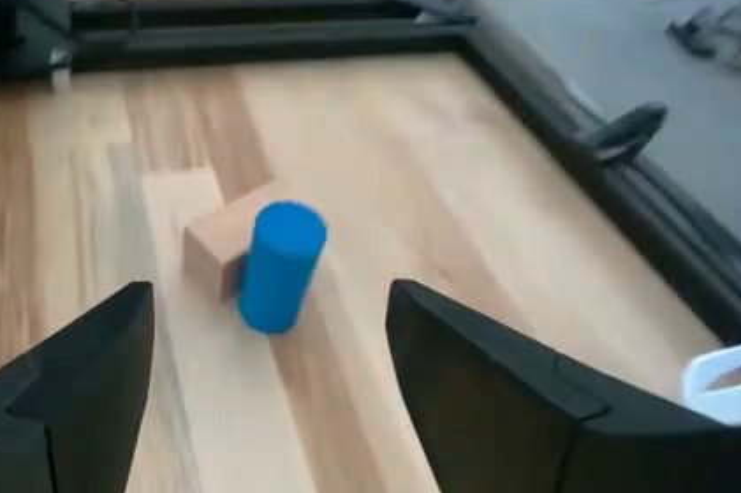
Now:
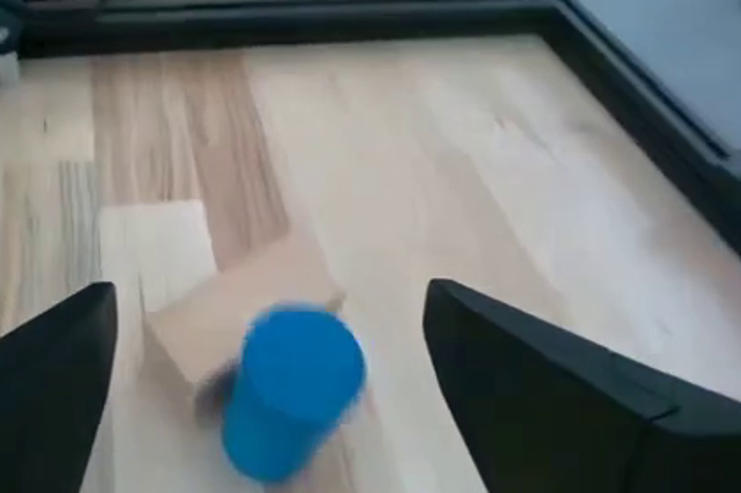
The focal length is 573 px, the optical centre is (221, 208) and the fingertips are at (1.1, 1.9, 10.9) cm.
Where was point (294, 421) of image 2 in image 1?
[290, 261]
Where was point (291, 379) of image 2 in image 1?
[286, 237]
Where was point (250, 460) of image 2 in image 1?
[259, 316]
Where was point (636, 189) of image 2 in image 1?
[517, 157]
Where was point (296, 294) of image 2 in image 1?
[284, 198]
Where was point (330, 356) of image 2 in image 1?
[308, 222]
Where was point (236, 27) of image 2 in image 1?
[229, 49]
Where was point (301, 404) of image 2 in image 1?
[294, 249]
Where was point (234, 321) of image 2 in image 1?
[244, 222]
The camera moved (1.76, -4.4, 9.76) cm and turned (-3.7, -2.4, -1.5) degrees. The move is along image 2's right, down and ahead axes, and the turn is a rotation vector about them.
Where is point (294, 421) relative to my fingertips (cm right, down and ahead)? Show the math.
Same point in image 1: (290, 261)
Lens distortion: small
Without the rotation = (290, 261) rotated by (3.7, 2.4, 1.5) degrees = (313, 226)
Shift in y = 226 − 421 = -195 px
Pixels from centre = 226 − 208 = 18 px
Depth = (focal length × move down − pixels from centre × move ahead) / shift = (573 × (-4.4) − 18 × 9.76) / (-195) = (-2521.2 − 175.68) / (-195) = -2696.88 / (-195) = 13.8 cm
Right of the camera = (x − centre x) × depth / focal length = (294 − 221) × 13.8 / 573 = 1.8 cm
Down from the camera = (y − centre y) × depth / focal length = (421 − 208) × 13.8 / 573 = 5.1 cm
From the fingertips = (right, down, depth) − fingertips = (1.8, 5.1, 13.8) − (1.1, 1.9, 10.9) = (0.7, 3.2, 2.9) cm
Is that point where the fingertips would close? no
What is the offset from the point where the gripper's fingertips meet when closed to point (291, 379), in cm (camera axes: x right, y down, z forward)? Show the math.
Same point in image 1: (286, 237)
Lens distortion: small
Without the rotation = (286, 237) rotated by (3.7, 2.4, 1.5) degrees = (310, 202)
Shift in y = 202 − 379 = -177 px
Pixels from centre = 202 − 208 = -6 px
Depth = (focal length × move down − pixels from centre × move ahead) / shift = (573 × (-4.4) − (-6) × 9.76) / (-177) = (-2521.2 − (-58.56)) / (-177) = -2462.64 / (-177) = 13.9 cm
Right of the camera = (x − centre x) × depth / focal length = (291 − 221) × 13.9 / 573 = 1.7 cm
Down from the camera = (y − centre y) × depth / focal length = (379 − 208) × 13.9 / 573 = 4.1 cm
From the fingertips = (right, down, depth) − fingertips = (1.7, 4.1, 13.9) − (1.1, 1.9, 10.9) = (0.6, 2.2, 3.0) cm
Is that point where the fingertips would close? no
